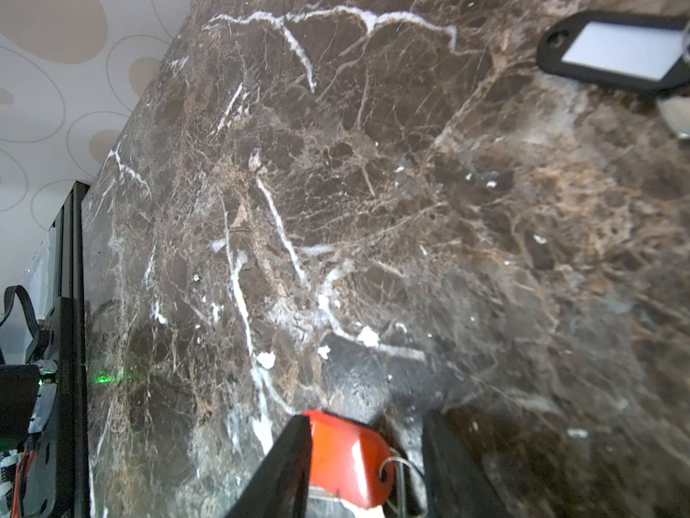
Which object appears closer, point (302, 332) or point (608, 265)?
point (608, 265)

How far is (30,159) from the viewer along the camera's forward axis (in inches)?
17.05

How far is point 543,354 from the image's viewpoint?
0.272 ft

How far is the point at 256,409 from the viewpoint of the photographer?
14.5 centimetres

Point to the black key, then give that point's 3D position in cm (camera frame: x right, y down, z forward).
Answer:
(625,49), at (8.7, -6.1, 8.7)

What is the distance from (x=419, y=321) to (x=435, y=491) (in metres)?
0.047

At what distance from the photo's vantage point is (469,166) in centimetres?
11.1

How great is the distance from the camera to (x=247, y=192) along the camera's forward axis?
0.642 feet

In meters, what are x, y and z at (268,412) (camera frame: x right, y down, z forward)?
(-0.034, 0.065, 0.140)

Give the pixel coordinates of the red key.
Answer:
(345, 458)

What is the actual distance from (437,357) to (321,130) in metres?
0.127

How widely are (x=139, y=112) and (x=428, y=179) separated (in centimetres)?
40.9

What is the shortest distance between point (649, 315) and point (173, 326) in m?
0.236

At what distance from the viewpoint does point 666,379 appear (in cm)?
6.7

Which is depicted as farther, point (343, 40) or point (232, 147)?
point (232, 147)

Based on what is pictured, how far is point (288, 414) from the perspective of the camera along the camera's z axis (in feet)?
0.435

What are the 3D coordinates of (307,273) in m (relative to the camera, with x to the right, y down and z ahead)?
(-0.017, 0.007, 0.147)

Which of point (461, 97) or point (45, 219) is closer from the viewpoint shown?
point (461, 97)

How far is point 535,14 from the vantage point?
0.361 ft
